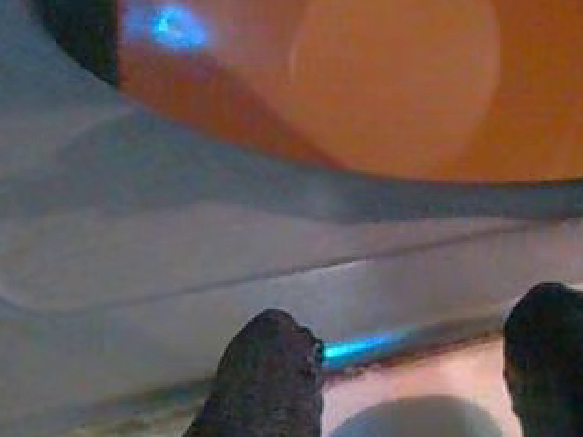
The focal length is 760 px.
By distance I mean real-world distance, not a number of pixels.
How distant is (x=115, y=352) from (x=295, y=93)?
0.090 m

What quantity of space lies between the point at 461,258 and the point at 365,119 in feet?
0.173

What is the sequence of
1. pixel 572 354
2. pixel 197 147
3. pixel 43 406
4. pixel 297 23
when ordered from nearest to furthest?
pixel 572 354
pixel 43 406
pixel 197 147
pixel 297 23

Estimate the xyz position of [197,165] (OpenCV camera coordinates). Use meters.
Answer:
(-0.018, -0.010, 0.151)

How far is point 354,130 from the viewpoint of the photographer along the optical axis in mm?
175

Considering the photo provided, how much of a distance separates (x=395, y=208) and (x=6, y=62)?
0.305 feet

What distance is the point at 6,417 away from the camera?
106mm

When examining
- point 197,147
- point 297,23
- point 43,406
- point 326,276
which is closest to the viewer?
point 43,406

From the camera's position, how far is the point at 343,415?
11.3cm

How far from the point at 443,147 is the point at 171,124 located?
0.061m

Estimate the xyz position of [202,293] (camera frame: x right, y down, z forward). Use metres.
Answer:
(-0.015, 0.013, 0.125)

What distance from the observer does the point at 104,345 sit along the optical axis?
0.380ft

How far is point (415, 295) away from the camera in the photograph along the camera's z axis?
128mm

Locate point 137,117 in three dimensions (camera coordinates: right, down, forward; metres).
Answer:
(-0.032, -0.020, 0.162)

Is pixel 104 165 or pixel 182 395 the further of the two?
pixel 104 165

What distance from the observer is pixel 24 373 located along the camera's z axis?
0.365ft

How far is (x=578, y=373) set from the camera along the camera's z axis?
7.6 cm

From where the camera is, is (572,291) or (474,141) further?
(474,141)

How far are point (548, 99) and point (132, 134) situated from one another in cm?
9.4

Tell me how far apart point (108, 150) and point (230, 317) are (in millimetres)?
50

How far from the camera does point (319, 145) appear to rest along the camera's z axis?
0.172m

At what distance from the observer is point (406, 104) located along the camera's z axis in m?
0.177

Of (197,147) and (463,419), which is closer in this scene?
(463,419)
